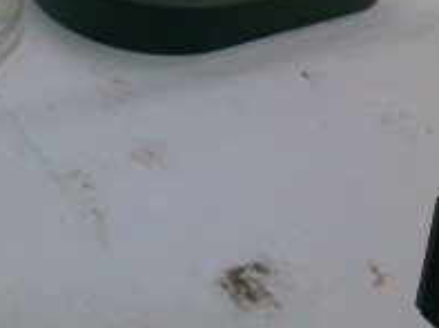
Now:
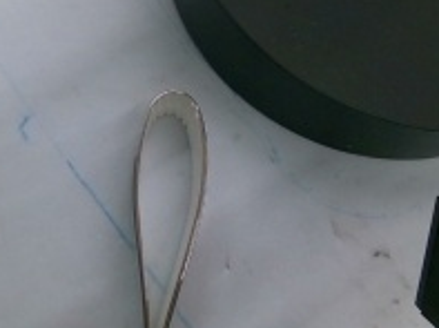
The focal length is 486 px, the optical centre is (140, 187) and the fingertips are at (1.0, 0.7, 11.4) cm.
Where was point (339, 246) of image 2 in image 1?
[94, 76]
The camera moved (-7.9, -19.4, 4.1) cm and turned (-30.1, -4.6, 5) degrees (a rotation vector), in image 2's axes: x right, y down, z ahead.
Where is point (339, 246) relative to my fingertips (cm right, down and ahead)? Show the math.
Same point in image 1: (94, 76)
Lens distortion: small
Without the rotation = (94, 76) rotated by (30.1, 4.6, -5) degrees = (99, -258)
Disparity in y = -258 - 246 = -504 px
Pixels from centre = -258 - 187 = -445 px
Depth = (focal length × move down - pixels from centre × move ahead) / disparity = (486 × (-19.4) - (-445) × 4.1) / (-504) = (-9428.4 - (-1824.5)) / (-504) = -7603.9 / (-504) = 15.1 cm
Right of the camera = (x - centre x) × depth / focal length = (339 - 140) × 15.1 / 486 = 6.2 cm
Down from the camera = (y - centre y) × depth / focal length = (246 - 187) × 15.1 / 486 = 1.8 cm
From the fingertips = (right, down, depth) - fingertips = (6.2, 1.8, 15.1) - (1.0, 0.7, 11.4) = (5.2, 1.1, 3.7) cm
Between the fingers? no
